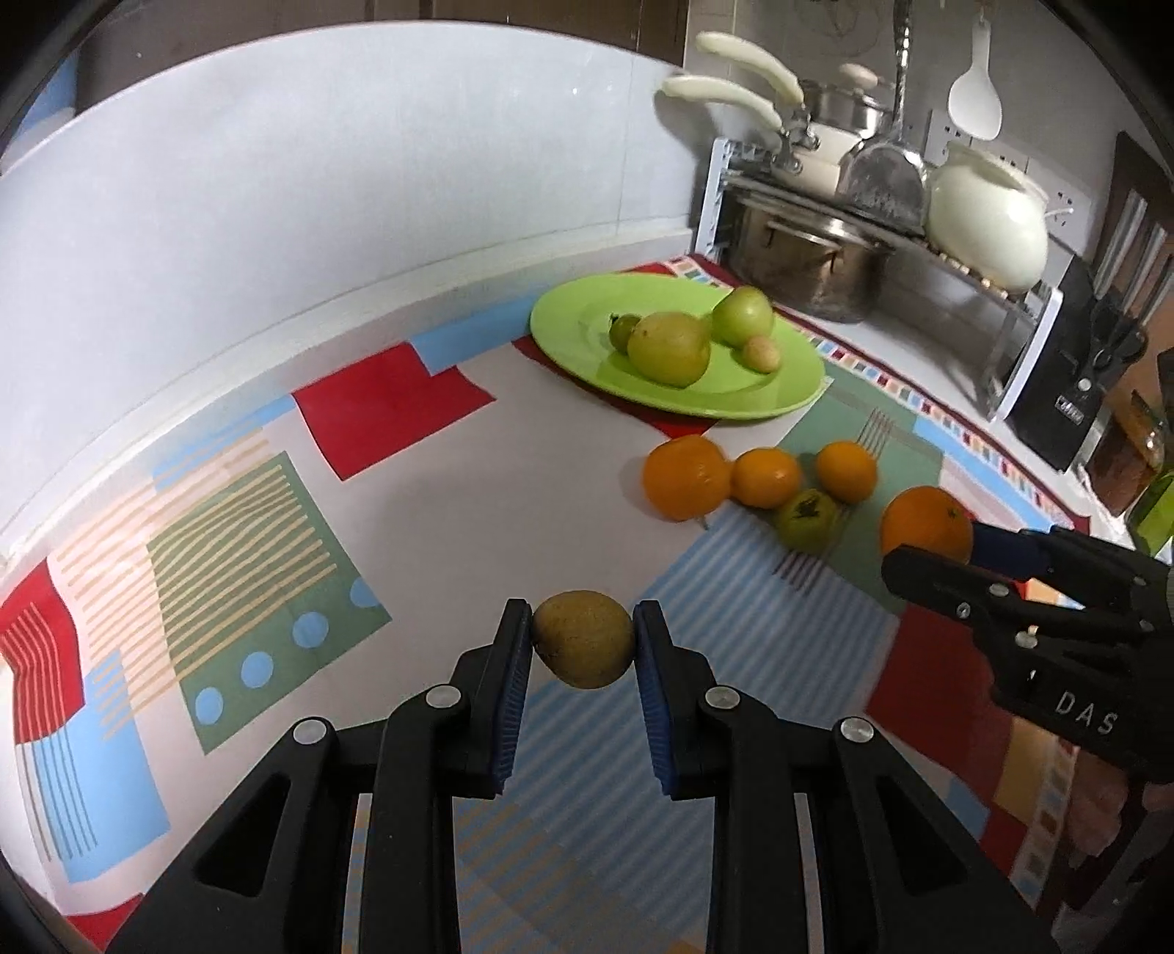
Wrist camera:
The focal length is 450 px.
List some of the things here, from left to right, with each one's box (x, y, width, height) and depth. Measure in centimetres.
1. green plate: [530, 273, 294, 147]; 31.2 cm
2. yellow-green round fruit: [533, 590, 102, 99]; 10.9 cm
3. yellow-green round fruit: [609, 314, 32, 40]; 28.7 cm
4. yellow-green round fruit: [627, 312, 83, 75]; 24.8 cm
5. cream enamel pot: [660, 74, 199, 124]; 33.3 cm
6. yellow-green round fruit: [712, 285, 63, 64]; 29.9 cm
7. stainless steel pot: [728, 195, 163, 128]; 37.3 cm
8. small brown round fruit: [740, 335, 41, 39]; 29.0 cm
9. yellow-green round fruit: [774, 489, 64, 67]; 18.9 cm
10. metal spatula: [837, 0, 89, 233]; 28.1 cm

